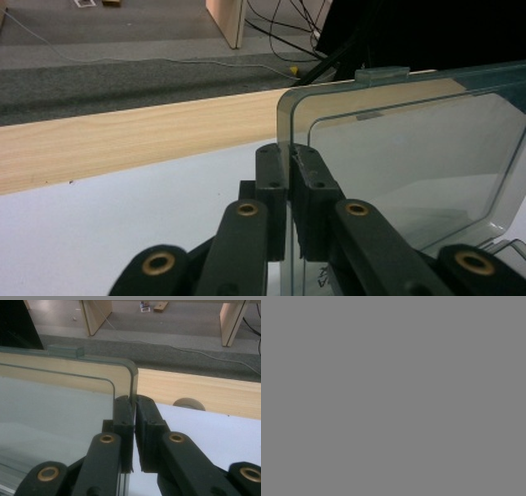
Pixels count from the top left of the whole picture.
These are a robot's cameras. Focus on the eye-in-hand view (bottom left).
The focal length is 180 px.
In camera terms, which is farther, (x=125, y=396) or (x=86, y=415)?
(x=86, y=415)

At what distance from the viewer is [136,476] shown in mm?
204

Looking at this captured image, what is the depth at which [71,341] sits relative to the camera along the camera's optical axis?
66.70 inches

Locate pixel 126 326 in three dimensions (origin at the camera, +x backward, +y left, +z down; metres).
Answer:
(-1.836, 0.041, -0.739)

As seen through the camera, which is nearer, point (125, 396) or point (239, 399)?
point (125, 396)

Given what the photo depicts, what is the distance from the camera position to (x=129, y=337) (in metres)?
1.70

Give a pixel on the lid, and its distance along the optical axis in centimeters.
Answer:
(37,407), 16.9 centimeters

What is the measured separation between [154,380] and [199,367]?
45.02 inches

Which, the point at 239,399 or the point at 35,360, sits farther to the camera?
the point at 239,399

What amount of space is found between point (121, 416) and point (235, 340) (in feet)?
5.82

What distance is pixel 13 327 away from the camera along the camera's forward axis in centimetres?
120.5

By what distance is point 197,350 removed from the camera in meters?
1.51

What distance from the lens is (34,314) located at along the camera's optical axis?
2.16 metres

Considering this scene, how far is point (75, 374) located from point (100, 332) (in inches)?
69.61

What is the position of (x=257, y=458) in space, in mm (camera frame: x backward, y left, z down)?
(-214, -145, 70)

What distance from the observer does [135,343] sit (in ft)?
5.30

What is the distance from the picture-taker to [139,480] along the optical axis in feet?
0.66

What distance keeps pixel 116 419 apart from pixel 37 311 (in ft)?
8.97
